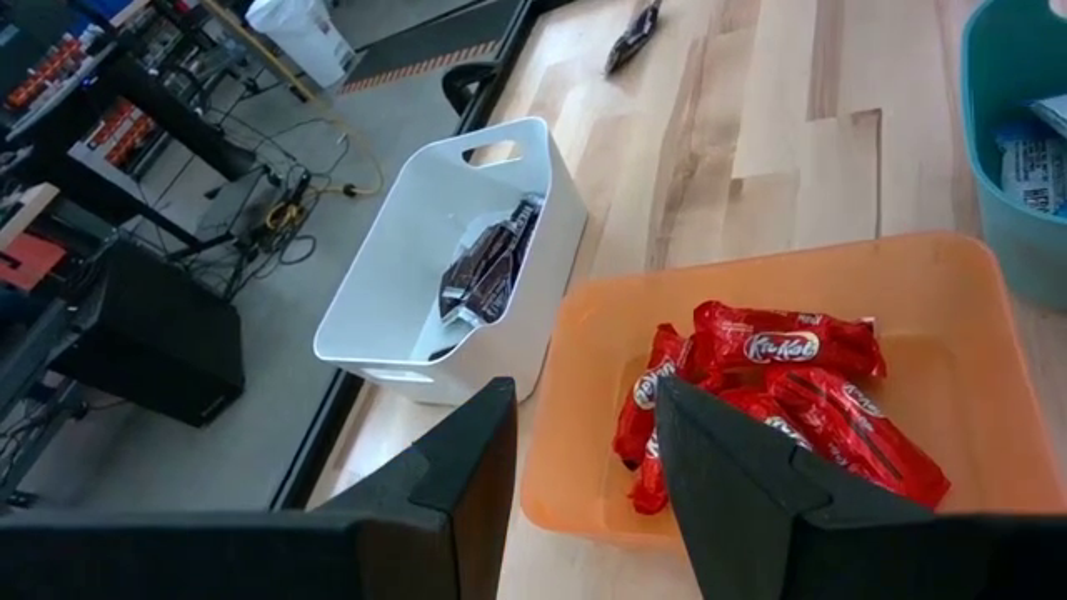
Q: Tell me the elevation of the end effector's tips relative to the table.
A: The tips are 7.0 inches up.
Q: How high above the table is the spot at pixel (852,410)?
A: It's 0.9 inches up.
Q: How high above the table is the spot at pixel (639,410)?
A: It's 0.9 inches up.
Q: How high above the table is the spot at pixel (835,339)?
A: Its height is 1.1 inches.
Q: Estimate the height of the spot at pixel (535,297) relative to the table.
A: It's 1.3 inches up.
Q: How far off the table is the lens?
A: It's 10.6 inches up.
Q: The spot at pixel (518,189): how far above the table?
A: Its height is 0.9 inches.
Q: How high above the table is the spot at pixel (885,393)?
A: Its height is 0.0 inches.
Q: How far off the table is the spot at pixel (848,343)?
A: Its height is 1.0 inches.
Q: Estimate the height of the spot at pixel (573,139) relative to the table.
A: It's 0.0 inches up.
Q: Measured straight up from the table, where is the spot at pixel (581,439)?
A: It's 1.2 inches up.
